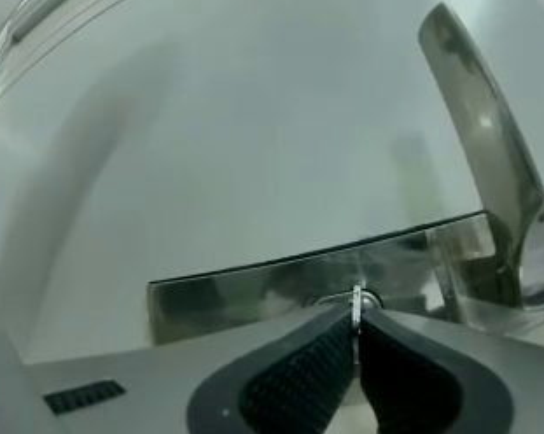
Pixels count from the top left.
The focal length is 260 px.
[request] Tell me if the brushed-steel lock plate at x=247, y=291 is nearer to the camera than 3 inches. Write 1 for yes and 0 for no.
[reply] 0
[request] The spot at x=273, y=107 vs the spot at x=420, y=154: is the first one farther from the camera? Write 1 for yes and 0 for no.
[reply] 1
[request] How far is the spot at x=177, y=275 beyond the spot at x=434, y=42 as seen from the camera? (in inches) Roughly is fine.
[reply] ~4 inches
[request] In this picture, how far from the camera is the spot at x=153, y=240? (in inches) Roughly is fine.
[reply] ~8 inches
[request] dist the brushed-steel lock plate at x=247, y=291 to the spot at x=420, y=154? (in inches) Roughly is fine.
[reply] ~5 inches
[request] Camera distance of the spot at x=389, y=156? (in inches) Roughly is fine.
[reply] ~6 inches
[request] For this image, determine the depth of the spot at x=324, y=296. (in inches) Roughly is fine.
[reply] ~6 inches
